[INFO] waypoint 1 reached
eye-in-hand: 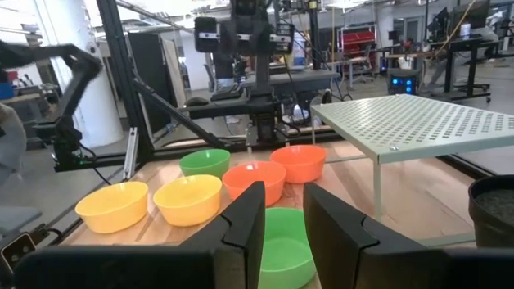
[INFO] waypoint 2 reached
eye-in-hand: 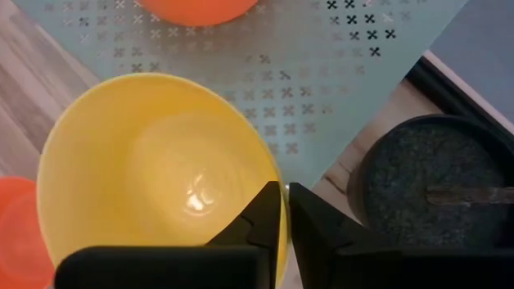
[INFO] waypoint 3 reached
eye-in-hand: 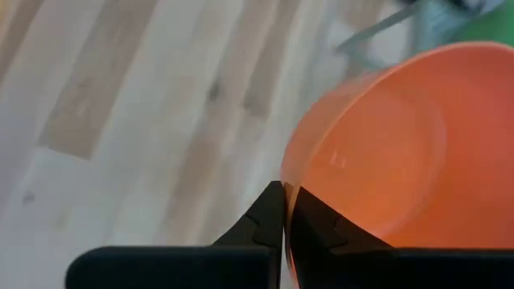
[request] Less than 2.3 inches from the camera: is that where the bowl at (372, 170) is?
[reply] No.
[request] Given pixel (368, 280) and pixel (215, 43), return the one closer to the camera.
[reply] pixel (368, 280)
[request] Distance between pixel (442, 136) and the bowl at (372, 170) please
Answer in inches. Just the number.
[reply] 1.6
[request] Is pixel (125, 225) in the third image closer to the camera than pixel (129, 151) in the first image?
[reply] Yes.
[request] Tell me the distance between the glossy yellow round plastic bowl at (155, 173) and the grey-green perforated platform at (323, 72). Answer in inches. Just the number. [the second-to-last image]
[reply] 4.5
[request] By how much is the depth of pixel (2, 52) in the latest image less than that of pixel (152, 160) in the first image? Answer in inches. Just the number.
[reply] 21.9
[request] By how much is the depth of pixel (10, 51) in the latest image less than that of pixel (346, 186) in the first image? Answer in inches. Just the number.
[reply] 10.4
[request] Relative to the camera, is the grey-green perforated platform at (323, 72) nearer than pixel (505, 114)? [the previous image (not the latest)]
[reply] Yes.
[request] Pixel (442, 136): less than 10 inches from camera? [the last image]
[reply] Yes.
